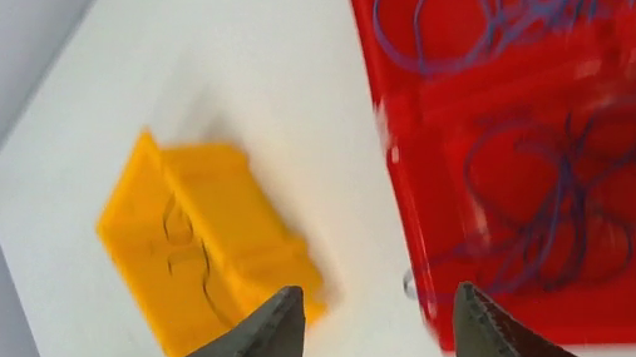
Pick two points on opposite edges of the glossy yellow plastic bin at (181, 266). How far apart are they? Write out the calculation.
Real size ≈ 13.2 cm
Edges: (127, 282), (269, 203)
Apparent size = sqrt((269 - 127)^2 + (282 - 203)^2) = 162 px
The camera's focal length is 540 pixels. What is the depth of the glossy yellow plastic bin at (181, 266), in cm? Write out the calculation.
Depth = focal length * real size / apparent size = 540 * 13.2 / 162 = 44.0 cm
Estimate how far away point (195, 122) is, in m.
0.48
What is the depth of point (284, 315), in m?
0.12
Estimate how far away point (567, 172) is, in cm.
29.6
